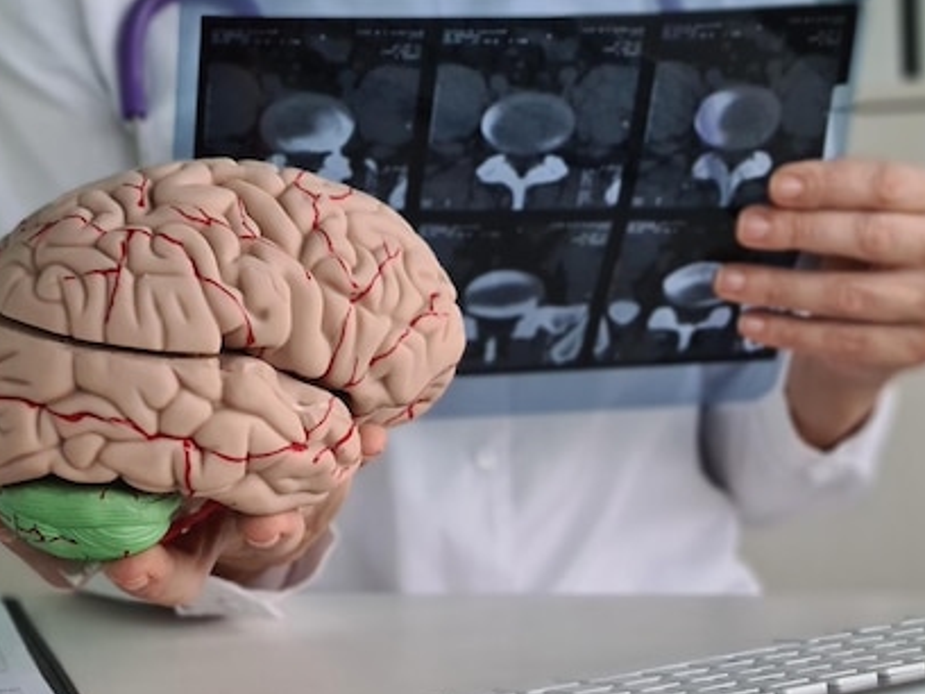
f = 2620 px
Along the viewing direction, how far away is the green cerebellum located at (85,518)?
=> About 76.9 cm.
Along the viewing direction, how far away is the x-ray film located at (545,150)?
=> About 95.1 cm.
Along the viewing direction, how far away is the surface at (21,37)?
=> About 111.3 cm.
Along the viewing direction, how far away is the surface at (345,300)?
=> About 77.6 cm.
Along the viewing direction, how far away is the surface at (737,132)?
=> About 97.2 cm.
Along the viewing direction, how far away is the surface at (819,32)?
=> About 96.6 cm.
